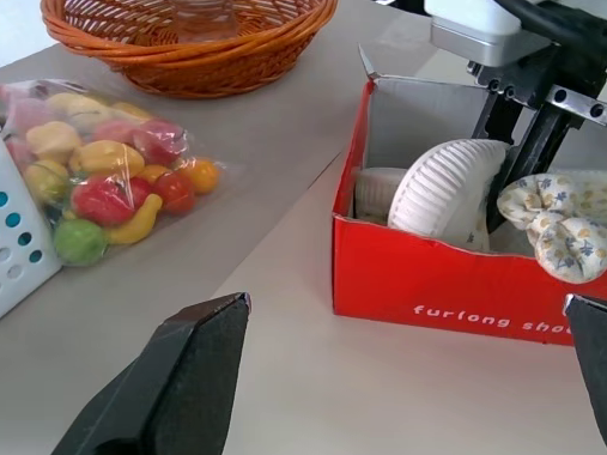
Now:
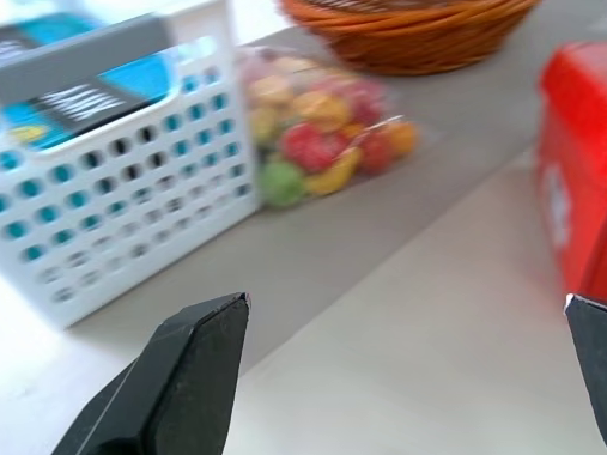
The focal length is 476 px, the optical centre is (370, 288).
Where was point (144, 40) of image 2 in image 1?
out of view
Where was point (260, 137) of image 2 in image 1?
[45, 195]
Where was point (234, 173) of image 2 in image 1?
[21, 241]
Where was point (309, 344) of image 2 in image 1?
hidden
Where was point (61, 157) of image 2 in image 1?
out of view
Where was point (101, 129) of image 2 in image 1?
out of view
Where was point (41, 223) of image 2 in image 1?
out of view
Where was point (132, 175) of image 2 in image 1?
out of view
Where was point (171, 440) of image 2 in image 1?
on the gripper
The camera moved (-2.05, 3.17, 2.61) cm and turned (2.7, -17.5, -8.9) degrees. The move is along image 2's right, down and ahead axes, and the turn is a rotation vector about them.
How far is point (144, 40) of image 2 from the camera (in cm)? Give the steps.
In image 1: out of view, so can't triangulate
Depth by eye ≈ 19.7 cm
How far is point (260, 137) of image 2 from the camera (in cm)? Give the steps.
In image 1: (45, 195)
Lens distortion: too large to triangulate
Depth by eye ≈ 29.2 cm
